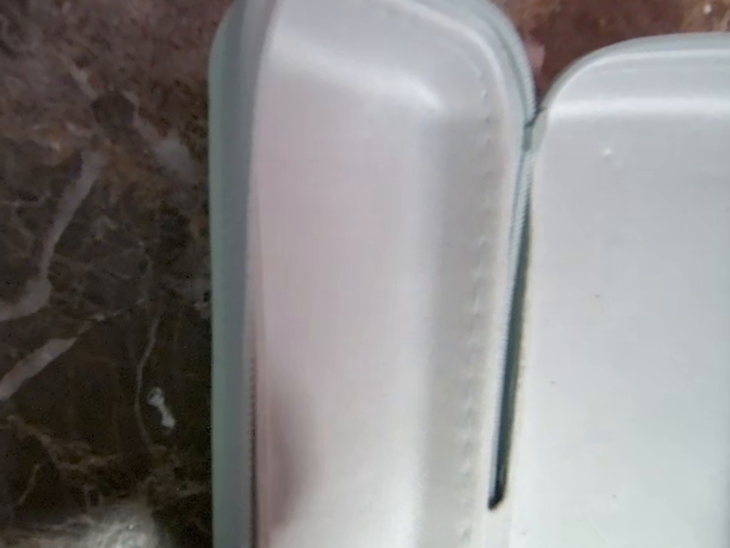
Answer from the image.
The surface at [705, 273] or the surface at [407, 142]: which one is nearer the camera?
Answer:
the surface at [407, 142]
The surface at [588, 315] or the surface at [164, 128]: which one is nearer the camera?
Answer:
the surface at [164, 128]
How far apart, point to point, are the surface at [164, 128] and the surface at [588, 315] (inches)?
Answer:
4.1 in
For this image, determine the depth of the surface at [694, 317]. Measure in inches.
Answer:
5.5 in
From where this photo was taken, how far away is the surface at [409, 378] (inches)?
Answer:
4.8 in
Compute the norm of the vector from the surface at [407, 142] to the surface at [602, 283]. Measure in inches.
Answer:
2.2 in
How far is the surface at [602, 283] from me, looking through this camera (inches)?
Answer:
5.4 in
